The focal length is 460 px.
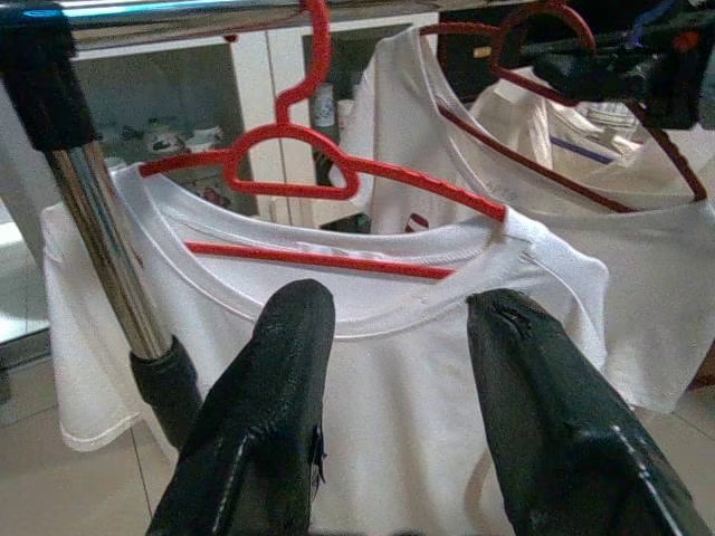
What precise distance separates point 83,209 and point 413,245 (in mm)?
160

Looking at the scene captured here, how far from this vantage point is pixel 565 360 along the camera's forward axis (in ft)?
0.230

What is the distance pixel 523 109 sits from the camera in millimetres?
435

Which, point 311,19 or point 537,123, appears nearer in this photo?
point 311,19

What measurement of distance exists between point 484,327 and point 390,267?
174mm

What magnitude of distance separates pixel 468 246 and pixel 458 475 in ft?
0.666

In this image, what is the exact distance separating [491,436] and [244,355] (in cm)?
5.0

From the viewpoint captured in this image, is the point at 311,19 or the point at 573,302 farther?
the point at 573,302

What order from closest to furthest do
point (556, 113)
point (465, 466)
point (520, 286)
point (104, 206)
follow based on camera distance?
point (104, 206) → point (520, 286) → point (465, 466) → point (556, 113)

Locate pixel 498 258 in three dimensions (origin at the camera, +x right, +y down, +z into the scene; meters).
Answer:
(0.074, -0.004, 0.249)

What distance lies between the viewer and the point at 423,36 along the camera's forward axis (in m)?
0.430

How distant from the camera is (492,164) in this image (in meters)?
0.463

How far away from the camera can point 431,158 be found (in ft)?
1.551

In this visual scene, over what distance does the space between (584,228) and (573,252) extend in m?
0.178

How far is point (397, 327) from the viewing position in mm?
283

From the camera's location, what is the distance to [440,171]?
47.2cm

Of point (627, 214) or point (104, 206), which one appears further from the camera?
point (627, 214)

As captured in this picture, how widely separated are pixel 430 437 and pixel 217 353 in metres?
0.167

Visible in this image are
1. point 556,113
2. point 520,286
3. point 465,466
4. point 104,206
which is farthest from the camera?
point 556,113

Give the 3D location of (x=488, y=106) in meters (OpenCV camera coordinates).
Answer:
(0.122, -0.155, 0.444)

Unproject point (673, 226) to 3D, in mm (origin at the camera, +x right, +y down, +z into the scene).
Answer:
(245, -31, 361)

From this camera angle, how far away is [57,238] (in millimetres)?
297

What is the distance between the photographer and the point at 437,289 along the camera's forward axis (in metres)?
0.266
